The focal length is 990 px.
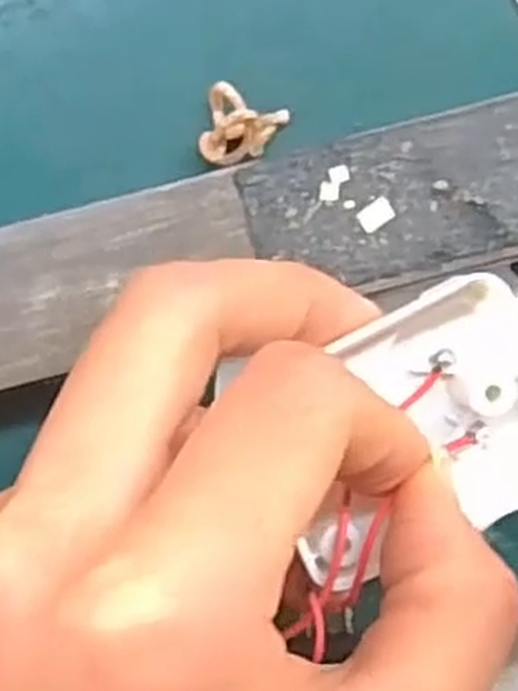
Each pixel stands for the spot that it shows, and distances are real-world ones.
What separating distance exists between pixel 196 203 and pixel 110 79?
34 millimetres

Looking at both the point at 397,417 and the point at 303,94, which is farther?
the point at 303,94

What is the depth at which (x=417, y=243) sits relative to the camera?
177 millimetres

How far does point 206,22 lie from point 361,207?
0.159ft

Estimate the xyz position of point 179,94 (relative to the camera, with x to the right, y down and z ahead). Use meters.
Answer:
(-0.016, -0.047, 0.190)

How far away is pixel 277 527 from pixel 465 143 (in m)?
0.088

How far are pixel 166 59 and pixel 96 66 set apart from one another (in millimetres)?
13

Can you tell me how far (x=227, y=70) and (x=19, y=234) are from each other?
0.052 meters

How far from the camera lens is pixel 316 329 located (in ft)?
0.530

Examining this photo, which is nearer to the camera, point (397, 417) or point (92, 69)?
point (397, 417)

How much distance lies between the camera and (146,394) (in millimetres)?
133

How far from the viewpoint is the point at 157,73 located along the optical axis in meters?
0.190

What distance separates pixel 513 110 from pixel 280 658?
107mm

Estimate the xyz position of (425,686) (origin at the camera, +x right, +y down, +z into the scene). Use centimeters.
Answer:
(2.2, 4.6, 13.1)

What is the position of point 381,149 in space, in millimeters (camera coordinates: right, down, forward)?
(21, -34, 177)

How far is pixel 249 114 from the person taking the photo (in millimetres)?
188

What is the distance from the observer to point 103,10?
0.190 metres

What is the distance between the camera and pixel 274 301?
0.153 meters

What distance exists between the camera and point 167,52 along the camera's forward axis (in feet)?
0.625

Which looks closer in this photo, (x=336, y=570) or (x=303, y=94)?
(x=336, y=570)

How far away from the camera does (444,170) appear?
17.8 centimetres
